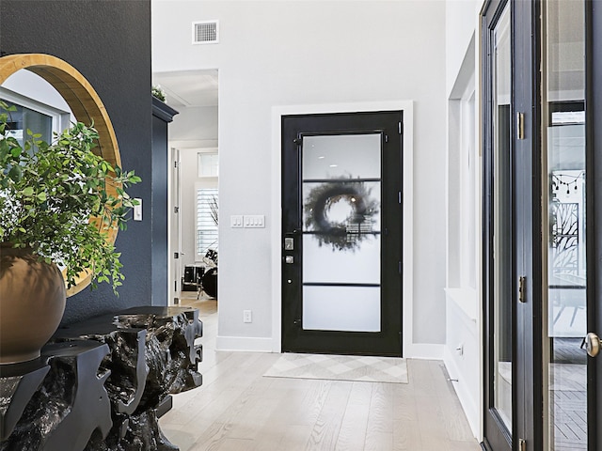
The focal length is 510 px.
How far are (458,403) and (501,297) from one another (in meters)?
1.25

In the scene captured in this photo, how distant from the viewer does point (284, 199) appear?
4516 mm

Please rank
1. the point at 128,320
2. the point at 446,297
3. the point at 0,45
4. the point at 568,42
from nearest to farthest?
the point at 568,42 → the point at 0,45 → the point at 128,320 → the point at 446,297

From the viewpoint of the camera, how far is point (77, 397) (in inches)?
57.9

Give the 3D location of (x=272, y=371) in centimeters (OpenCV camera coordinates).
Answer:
(-22, 112, 392)

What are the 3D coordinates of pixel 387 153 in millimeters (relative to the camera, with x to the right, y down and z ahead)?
(736, -615, 4391)

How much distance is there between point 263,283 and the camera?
4.57 meters

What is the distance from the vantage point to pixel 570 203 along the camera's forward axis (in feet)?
4.65

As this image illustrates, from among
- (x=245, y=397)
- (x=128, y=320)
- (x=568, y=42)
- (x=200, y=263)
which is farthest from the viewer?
(x=200, y=263)

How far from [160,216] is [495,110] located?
7.96 ft

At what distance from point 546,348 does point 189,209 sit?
301 inches

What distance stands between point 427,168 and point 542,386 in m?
2.87

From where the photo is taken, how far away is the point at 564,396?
4.83 ft

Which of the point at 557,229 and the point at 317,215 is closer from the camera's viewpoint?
the point at 557,229

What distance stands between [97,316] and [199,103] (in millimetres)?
5493

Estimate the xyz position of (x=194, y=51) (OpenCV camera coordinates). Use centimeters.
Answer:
(-97, -159, 469)

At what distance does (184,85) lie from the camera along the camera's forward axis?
21.3ft

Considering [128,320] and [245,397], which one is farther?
[245,397]

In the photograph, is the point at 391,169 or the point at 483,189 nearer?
the point at 483,189

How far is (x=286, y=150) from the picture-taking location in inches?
178

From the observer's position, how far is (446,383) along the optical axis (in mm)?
3637

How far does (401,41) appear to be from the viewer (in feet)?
14.5

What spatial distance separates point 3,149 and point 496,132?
6.60ft
